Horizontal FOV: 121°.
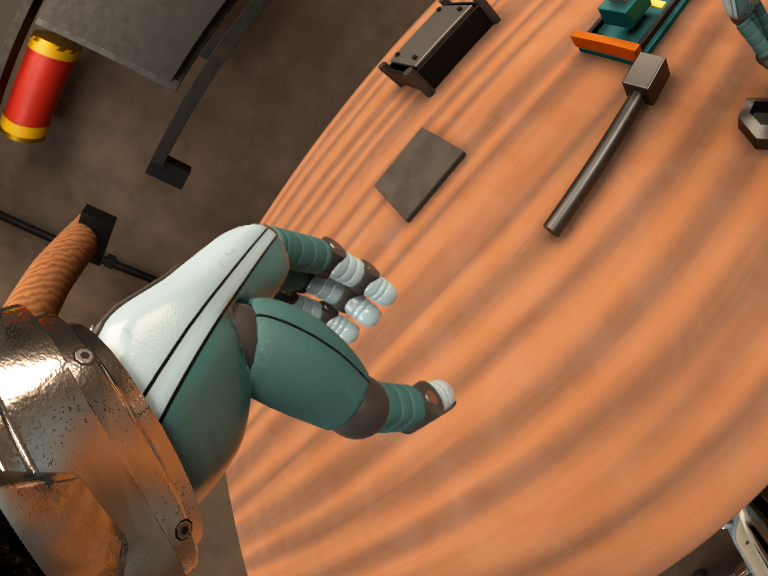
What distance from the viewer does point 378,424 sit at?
3.68 inches

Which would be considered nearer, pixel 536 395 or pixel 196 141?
pixel 536 395

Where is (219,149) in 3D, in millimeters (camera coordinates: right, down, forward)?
(-1205, -1014, 2358)

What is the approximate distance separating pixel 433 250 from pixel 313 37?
2503 mm

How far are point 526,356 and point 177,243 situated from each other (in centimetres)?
303.2

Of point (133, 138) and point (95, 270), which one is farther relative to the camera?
point (95, 270)

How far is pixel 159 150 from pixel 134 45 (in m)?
0.567

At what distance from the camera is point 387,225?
0.425 meters

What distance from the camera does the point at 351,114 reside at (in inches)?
24.44

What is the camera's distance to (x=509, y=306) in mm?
277

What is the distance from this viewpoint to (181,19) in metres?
1.183

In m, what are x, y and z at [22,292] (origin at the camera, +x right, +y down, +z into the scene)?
(-1.329, 0.017, 0.872)

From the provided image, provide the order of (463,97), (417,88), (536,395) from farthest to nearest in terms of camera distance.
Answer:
(417,88) > (463,97) > (536,395)

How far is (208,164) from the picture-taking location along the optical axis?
239.0 cm

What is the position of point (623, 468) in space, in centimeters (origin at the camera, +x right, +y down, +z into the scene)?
(14.9, 11.2, 17.4)

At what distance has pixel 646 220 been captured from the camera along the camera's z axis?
0.213m

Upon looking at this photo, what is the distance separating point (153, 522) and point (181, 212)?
9.836 ft

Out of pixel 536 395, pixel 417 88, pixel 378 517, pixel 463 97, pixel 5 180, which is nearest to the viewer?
pixel 536 395

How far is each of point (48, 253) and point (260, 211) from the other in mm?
1820

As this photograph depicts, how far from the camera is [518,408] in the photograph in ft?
0.795

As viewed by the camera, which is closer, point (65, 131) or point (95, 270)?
point (65, 131)

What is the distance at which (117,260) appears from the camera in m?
2.490

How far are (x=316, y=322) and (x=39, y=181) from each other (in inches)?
126.56
